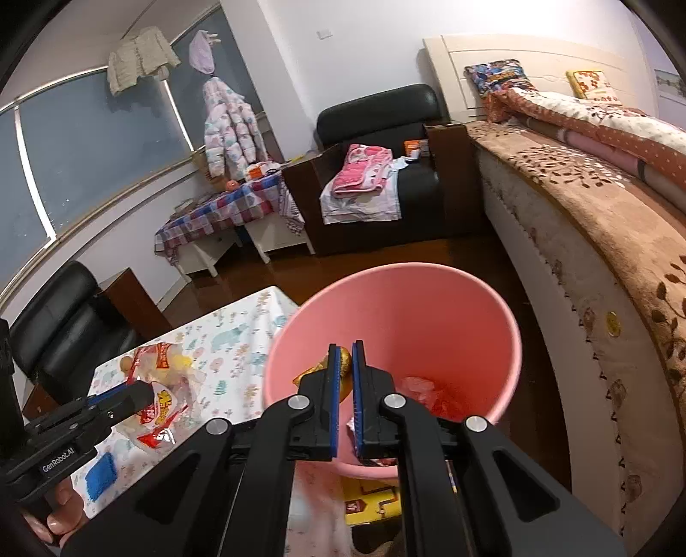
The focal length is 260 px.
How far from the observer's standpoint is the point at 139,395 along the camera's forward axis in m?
0.12

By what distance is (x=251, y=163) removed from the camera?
62.05 inches

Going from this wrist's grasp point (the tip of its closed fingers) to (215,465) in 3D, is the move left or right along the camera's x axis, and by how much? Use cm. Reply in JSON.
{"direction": "left", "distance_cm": 3.3}

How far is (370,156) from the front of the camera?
1259mm

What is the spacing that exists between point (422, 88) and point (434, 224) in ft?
3.09

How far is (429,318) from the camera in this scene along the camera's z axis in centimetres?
30.4

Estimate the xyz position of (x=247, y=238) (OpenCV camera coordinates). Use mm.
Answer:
(-834, -383, 2159)

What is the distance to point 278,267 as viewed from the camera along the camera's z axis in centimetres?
160.8

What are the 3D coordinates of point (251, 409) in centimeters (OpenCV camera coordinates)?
(-9.2, 12.6, 23.0)

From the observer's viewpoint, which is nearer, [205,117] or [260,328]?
[260,328]

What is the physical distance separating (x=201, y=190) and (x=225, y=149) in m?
0.92

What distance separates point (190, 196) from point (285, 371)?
8.023 feet

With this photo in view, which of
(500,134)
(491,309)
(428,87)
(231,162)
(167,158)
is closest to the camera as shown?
(491,309)

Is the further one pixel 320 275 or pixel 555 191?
pixel 320 275

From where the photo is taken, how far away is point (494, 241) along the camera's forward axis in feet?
3.52

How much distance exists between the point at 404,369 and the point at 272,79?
196.6 centimetres

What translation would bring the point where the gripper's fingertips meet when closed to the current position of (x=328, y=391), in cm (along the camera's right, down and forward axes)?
(-0.6, 0.1, -4.3)

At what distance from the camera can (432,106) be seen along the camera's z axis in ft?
4.17

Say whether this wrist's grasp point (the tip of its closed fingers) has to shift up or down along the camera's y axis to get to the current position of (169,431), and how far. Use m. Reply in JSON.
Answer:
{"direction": "down", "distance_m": 0.057}

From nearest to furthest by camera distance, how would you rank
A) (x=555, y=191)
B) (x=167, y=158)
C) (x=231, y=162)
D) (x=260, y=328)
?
(x=260, y=328) < (x=555, y=191) < (x=231, y=162) < (x=167, y=158)

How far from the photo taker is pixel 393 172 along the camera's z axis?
1.15 metres

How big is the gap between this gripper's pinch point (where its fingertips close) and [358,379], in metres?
0.04

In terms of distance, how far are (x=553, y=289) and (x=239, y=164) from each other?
1718 mm

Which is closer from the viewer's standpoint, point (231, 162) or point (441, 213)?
point (441, 213)

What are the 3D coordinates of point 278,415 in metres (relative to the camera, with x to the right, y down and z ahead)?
(-0.020, 0.041, 0.072)

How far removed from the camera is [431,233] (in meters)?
1.22

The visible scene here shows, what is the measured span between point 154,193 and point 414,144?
6.491ft
